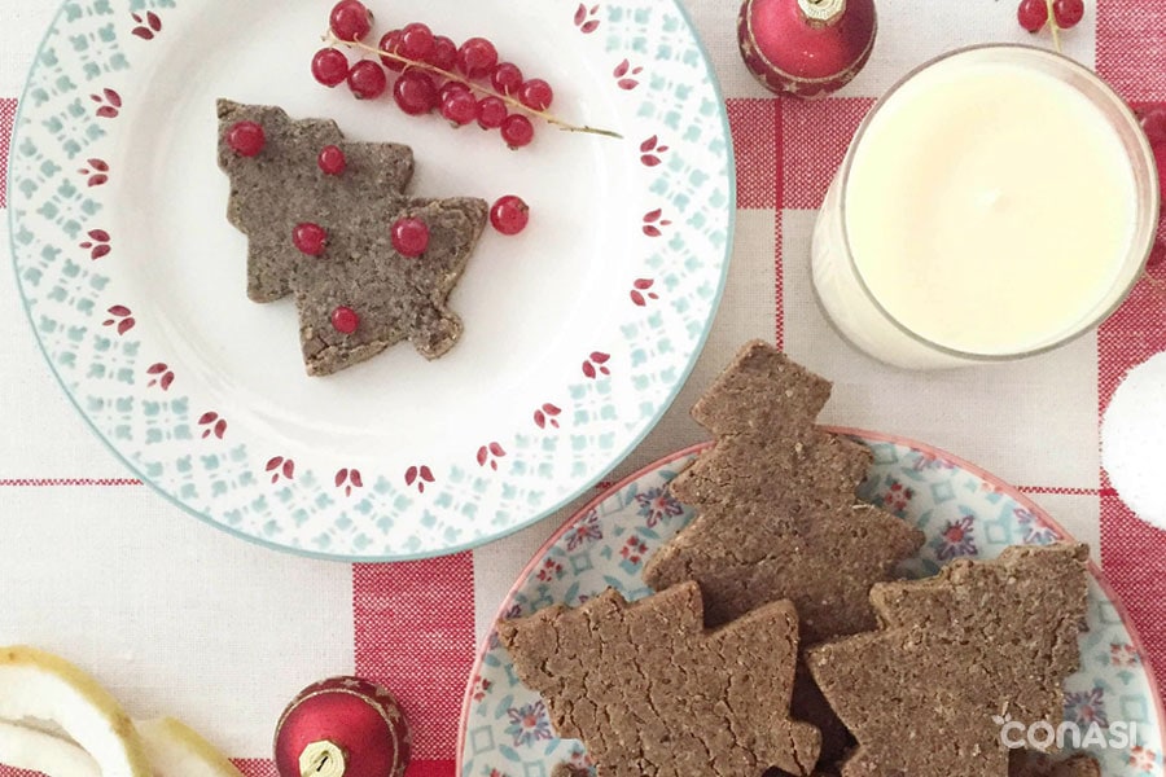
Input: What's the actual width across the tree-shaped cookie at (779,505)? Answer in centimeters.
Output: 7.8
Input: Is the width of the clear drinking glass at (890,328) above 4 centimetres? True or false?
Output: true
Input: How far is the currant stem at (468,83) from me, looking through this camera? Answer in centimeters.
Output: 45.3
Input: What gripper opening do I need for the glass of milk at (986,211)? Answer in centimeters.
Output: 7.8
